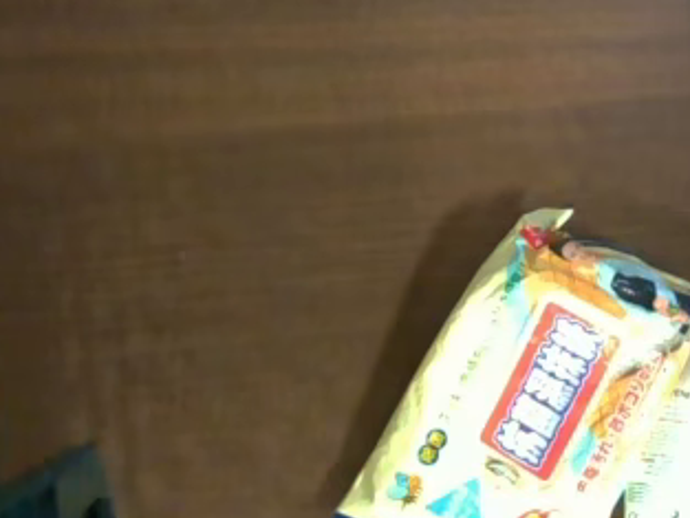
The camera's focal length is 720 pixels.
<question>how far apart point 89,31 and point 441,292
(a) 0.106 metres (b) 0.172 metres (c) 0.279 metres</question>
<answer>c</answer>
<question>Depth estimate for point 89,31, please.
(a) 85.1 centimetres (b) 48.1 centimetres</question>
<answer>b</answer>
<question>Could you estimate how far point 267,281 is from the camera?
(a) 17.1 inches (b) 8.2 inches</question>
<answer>a</answer>
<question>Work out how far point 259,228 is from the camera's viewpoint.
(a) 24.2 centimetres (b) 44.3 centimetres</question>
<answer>b</answer>
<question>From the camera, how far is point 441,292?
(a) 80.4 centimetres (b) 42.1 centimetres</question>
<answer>b</answer>
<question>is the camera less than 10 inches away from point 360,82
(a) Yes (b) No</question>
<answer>b</answer>
